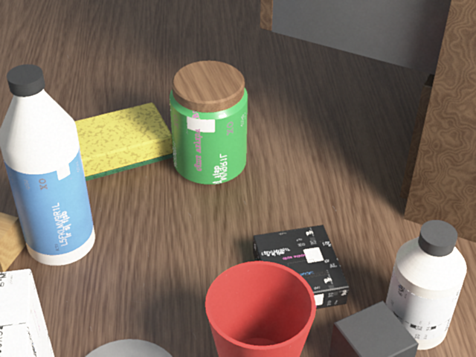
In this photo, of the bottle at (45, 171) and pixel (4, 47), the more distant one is pixel (4, 47).
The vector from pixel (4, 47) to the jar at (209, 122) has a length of 411 millimeters.
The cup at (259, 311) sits 677 millimeters from the camera.
